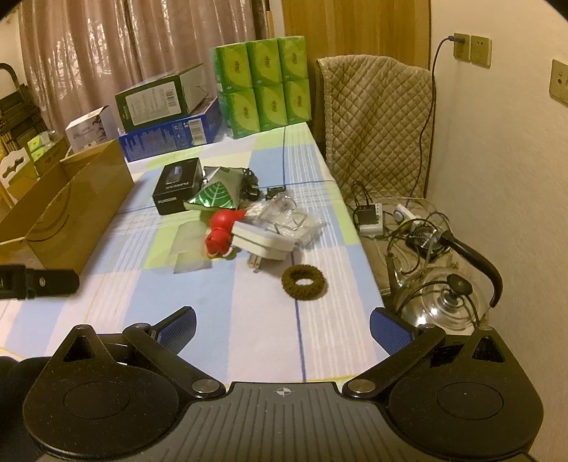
Input: Say the depth of the plug at <265, 243>. Use cm.
Output: 29.0 centimeters
Input: How far away does the spot at pixel <212, 55> sit from the point where this was shot (cm)?
Output: 52.7 centimeters
Input: is the spot at pixel <362, 240> more distant from the lens than the spot at pixel <219, 374>
Write 1 for yes and 0 for no.
Output: 1
Input: Tell me the distance from the viewpoint to the spot at pixel <224, 123>. Use cm.
Output: 67.2 centimeters
Input: how far between the spot at pixel <362, 240> and the plug at <265, 243>
Use cm.
Output: 58.0 centimeters
